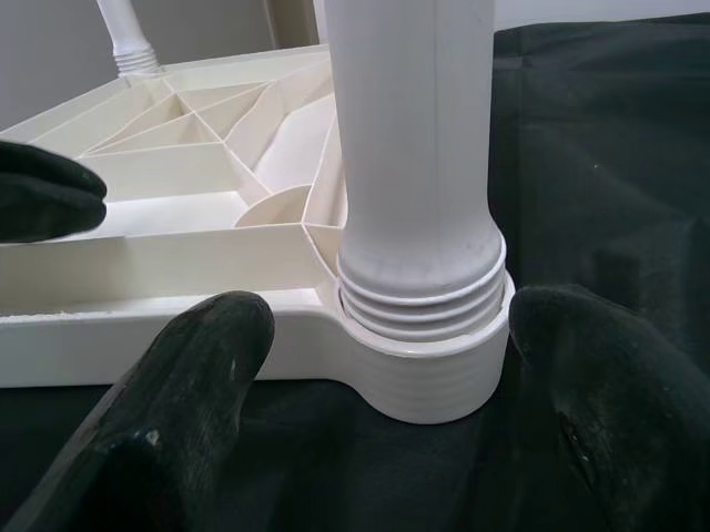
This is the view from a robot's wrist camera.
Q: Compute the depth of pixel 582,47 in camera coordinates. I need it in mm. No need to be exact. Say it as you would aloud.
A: four hundred eighty-one millimetres
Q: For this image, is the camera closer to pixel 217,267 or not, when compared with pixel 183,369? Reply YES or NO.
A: NO
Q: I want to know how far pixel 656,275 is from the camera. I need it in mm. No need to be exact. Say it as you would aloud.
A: one hundred eighty millimetres
